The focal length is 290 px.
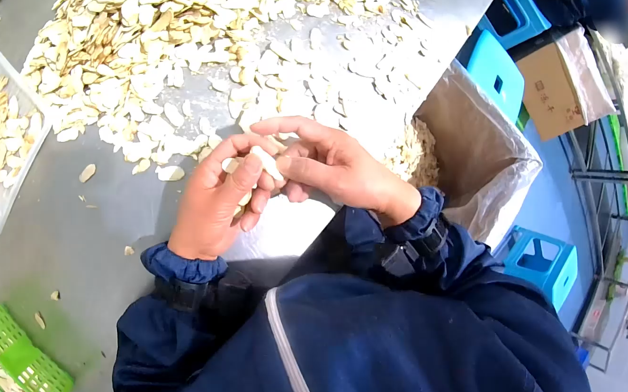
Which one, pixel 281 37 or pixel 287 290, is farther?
pixel 281 37

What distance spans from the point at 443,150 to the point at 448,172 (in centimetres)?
9.4

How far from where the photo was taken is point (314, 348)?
19.2cm

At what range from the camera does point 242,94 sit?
0.332 m

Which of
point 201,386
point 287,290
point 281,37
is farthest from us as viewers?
point 281,37

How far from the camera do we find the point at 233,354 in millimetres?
219

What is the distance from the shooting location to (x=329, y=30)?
0.364 meters

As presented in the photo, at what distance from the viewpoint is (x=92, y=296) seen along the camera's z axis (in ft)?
0.946

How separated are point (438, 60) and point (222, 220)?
1.363 ft

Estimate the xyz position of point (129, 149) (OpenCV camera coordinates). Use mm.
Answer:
(-220, -59, 297)

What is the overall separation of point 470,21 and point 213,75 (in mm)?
497

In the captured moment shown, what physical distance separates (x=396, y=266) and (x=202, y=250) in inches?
8.11

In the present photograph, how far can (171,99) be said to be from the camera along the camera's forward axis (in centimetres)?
31.3

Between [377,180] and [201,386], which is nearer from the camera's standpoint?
[201,386]

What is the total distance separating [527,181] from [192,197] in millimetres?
689

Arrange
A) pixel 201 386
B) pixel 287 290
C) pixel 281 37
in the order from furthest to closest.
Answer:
pixel 281 37
pixel 287 290
pixel 201 386

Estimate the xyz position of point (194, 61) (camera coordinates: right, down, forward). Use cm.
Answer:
(-14.5, -17.1, 31.4)

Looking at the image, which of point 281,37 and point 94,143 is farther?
point 281,37

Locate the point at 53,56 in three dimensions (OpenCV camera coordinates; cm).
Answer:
(-32.3, -18.7, 22.4)

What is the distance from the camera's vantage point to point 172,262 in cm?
26.1

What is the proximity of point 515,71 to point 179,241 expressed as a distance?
3.567ft

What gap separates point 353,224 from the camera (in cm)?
45.2

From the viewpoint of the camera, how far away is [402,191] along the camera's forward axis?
29.5 centimetres
